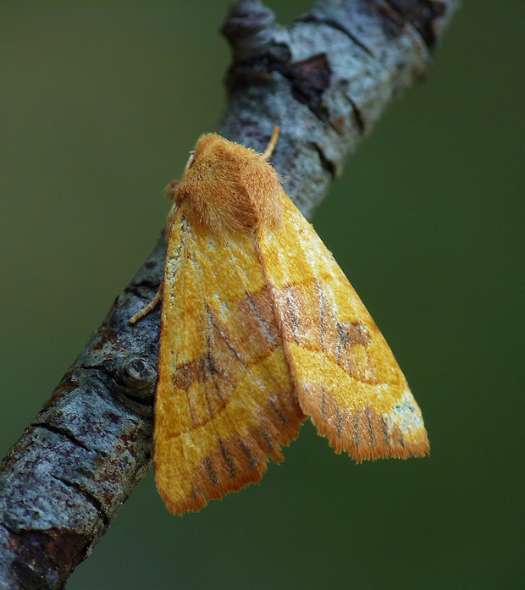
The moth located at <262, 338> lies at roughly four centimetres from the camera.
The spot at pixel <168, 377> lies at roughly four centimetres from the camera.
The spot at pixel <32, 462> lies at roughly four centimetres from the camera.
